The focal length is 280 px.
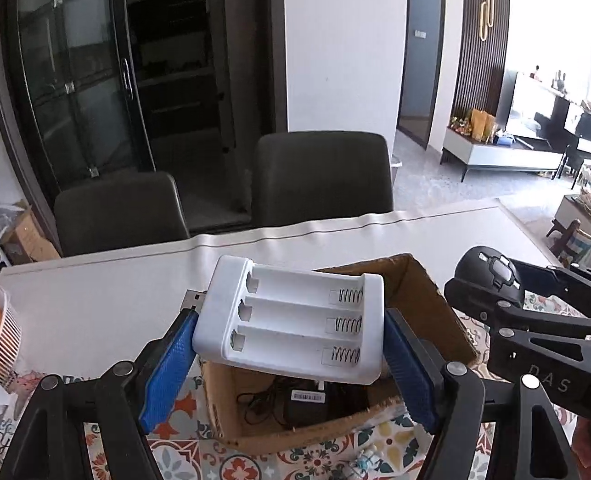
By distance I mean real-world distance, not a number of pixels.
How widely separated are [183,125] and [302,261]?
9.800ft

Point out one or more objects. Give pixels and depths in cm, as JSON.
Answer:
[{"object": "white battery charger", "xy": [292, 322], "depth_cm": 11.5}]

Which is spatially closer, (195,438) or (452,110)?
(195,438)

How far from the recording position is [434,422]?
0.06m

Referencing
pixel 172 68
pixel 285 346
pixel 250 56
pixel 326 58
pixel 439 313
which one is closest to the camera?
pixel 285 346

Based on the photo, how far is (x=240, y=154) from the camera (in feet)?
5.12

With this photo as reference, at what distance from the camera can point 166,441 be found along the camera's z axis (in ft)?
0.87

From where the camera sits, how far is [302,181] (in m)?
0.72

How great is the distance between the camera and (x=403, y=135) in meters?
3.10

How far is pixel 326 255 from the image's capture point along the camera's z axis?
1.714ft

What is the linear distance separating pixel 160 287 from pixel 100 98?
1.22 m

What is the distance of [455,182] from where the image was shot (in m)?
2.24

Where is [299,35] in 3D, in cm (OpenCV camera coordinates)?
(2.1, -88.3, 98.8)

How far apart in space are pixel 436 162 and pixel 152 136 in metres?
3.14

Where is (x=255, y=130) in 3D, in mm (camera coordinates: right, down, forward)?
(-220, -605, 1463)

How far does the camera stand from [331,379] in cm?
9.9

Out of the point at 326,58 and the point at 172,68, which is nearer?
the point at 326,58

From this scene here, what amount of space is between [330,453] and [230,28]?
156.3 cm
